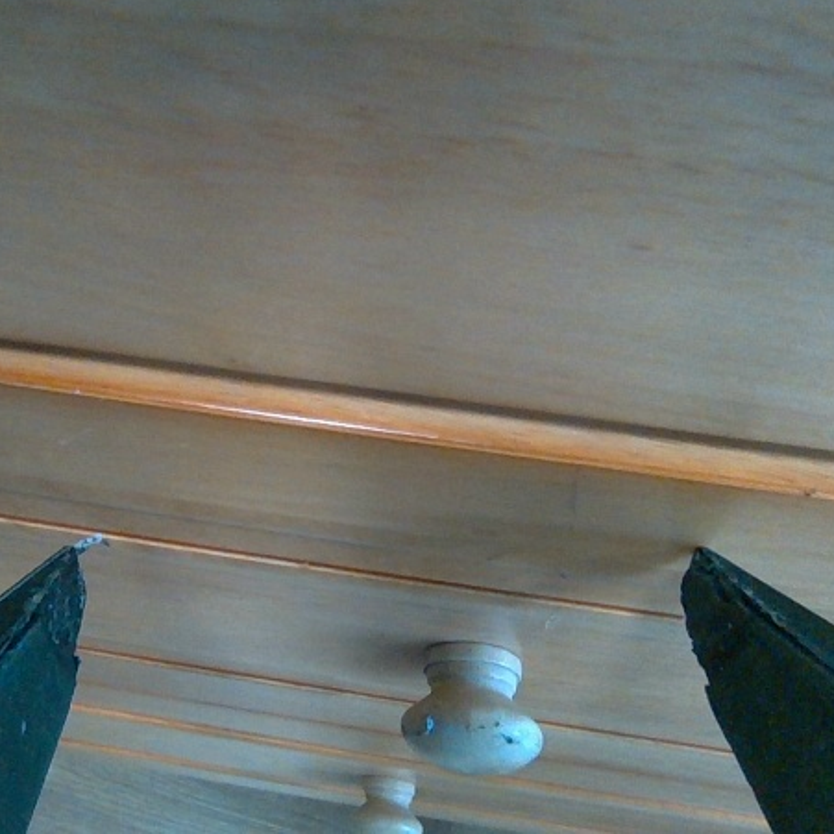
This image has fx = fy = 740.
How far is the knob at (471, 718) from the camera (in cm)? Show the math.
True size ≈ 2.2 cm
Edge pixels: (471, 642), (471, 773)
Size in the image = 773 − 642 = 131 px
Depth = focal length × true size / size in the image = 740 × 2.2 / 131 = 12.4 cm
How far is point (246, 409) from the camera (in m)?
0.088
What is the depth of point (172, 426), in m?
0.092
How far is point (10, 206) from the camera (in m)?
0.068
